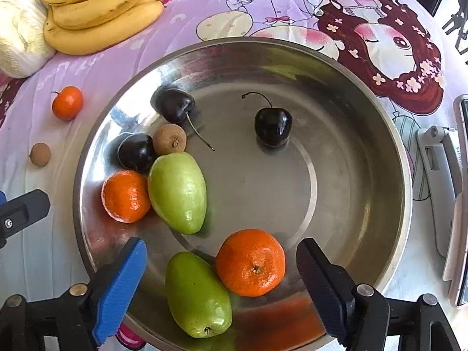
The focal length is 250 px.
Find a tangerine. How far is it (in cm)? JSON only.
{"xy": [251, 259], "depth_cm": 12.3}
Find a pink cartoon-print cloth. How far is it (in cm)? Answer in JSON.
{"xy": [342, 9], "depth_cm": 21.5}
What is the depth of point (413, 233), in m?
0.14
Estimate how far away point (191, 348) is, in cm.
11.5
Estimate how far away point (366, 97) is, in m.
0.14
